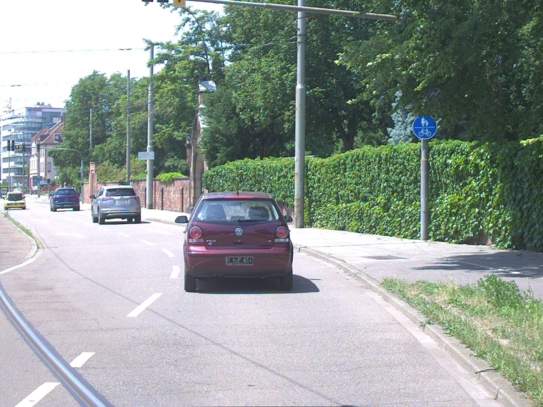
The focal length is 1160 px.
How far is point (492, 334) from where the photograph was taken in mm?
11913

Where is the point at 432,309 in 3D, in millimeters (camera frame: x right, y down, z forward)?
(1967, 1279, 14159)

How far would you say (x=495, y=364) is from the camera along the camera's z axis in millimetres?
9865

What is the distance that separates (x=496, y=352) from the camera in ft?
33.3

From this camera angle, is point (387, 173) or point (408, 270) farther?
point (387, 173)

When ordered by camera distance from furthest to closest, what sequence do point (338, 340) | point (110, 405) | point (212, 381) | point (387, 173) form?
point (387, 173) → point (338, 340) → point (212, 381) → point (110, 405)

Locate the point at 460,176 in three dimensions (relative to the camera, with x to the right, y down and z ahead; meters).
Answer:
(4.41, -0.64, 27.19)

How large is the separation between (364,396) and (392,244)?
1953 cm

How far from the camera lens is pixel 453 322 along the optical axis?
12.6m

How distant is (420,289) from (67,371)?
826 cm

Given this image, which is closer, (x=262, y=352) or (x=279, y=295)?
(x=262, y=352)

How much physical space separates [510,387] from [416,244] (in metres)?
18.8

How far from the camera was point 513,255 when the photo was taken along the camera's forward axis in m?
22.8

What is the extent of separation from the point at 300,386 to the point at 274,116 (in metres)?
40.8

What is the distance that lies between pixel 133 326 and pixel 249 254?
3.27 metres

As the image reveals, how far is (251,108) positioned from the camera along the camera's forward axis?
50.5m

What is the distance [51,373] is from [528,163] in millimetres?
15280

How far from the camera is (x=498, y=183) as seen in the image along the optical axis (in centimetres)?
2518

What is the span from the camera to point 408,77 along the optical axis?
19458 millimetres

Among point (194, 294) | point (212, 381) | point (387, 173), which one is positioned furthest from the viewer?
point (387, 173)

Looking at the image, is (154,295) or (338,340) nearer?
(338,340)

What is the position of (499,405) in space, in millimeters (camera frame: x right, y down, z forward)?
(1664, 1461, 8472)

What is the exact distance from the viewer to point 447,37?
61.9 feet
